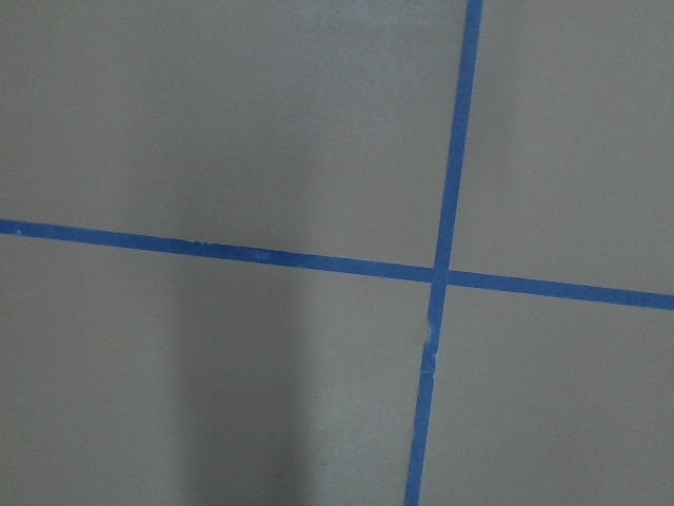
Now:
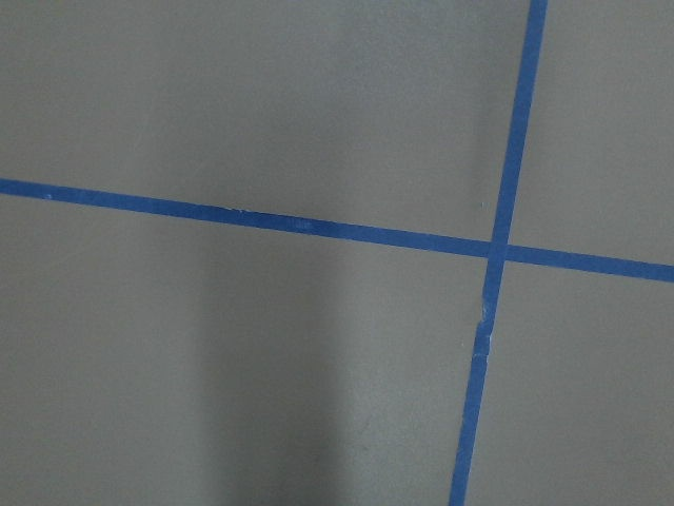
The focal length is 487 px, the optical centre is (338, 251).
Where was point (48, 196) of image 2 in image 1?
[18, 232]
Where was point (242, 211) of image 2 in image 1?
[204, 243]
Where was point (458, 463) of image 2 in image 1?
[410, 474]
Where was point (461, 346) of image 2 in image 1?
[410, 364]
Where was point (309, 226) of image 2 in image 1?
[267, 256]
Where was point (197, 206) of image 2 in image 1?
[161, 239]
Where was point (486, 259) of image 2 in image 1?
[429, 284]
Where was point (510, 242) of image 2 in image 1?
[450, 268]
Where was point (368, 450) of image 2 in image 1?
[326, 465]
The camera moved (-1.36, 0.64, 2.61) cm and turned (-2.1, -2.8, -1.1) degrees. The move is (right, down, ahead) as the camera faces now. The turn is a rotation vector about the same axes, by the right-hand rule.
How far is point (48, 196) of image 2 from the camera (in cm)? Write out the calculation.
In image 1: (18, 232)
Lens distortion: small
With the camera's turn undone = (18, 232) rotated by (2.1, 2.8, 1.1) degrees = (51, 209)
Shift in y = 209 - 196 = 13 px
Pixels from centre = 209 - 251 = -42 px
Depth = (focal length × move down - pixels from centre × move ahead) / shift = (487 × 0.64 - (-42) × 2.61) / 13 = (311.68 - (-109.62)) / 13 = 421.3 / 13 = 32.4 cm
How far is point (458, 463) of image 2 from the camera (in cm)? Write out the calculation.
In image 1: (410, 474)
Lens distortion: small
With the camera's turn undone = (410, 474) rotated by (2.1, 2.8, 1.1) degrees = (429, 456)
Shift in x = 429 - 458 = -29 px
Pixels from centre = 429 - 338 = 91 px
Depth = (focal length × move right - pixels from centre × move ahead) / shift = (487 × (-1.36) - 91 × 2.61) / (-29) = (-662.32 - 237.51) / (-29) = -899.83 / (-29) = 31.0 cm
